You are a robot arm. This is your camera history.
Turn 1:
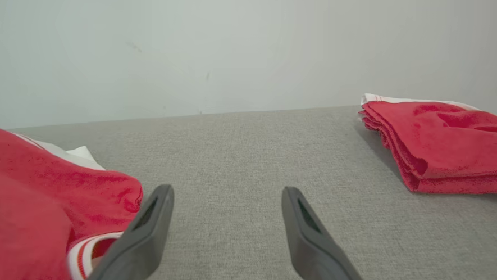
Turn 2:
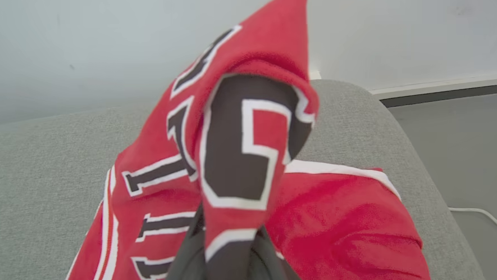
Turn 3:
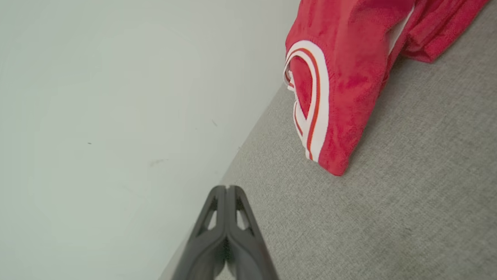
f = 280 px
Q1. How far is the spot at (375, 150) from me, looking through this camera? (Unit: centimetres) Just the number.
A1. 20

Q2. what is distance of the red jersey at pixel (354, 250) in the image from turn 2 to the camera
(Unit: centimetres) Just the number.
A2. 20

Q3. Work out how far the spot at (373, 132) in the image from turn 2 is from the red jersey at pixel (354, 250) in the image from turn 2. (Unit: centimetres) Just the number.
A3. 16

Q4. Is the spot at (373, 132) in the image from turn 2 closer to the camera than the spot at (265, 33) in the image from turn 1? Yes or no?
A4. yes

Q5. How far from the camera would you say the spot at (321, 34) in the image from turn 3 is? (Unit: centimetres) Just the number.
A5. 21

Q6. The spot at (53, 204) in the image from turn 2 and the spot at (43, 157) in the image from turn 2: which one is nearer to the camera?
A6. spot at (53, 204) in the image from turn 2

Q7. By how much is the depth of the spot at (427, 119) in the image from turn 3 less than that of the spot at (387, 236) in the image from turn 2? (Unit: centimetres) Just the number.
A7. 4

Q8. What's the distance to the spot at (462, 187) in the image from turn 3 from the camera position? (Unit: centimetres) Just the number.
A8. 14

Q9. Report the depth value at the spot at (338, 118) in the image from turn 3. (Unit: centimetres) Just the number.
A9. 19

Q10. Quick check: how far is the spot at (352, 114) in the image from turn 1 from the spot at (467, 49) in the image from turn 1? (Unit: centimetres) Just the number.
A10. 49

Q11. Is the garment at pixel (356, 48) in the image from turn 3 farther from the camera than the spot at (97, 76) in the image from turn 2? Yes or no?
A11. no

